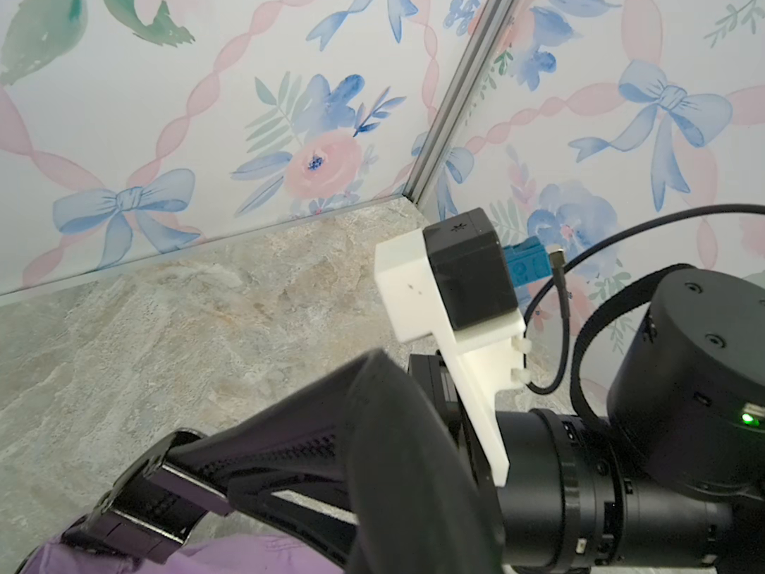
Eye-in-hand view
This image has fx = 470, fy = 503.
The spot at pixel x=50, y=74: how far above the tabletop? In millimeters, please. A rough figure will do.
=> 220
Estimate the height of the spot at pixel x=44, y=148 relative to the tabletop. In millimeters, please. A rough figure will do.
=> 150
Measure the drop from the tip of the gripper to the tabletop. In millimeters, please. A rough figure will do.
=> 381
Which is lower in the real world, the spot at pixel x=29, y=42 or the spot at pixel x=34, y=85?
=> spot at pixel x=34, y=85
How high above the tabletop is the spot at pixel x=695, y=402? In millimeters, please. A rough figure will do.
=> 375
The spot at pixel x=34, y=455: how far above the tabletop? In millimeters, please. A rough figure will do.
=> 0
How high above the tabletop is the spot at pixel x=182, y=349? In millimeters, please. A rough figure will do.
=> 0
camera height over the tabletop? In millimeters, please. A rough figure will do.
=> 472
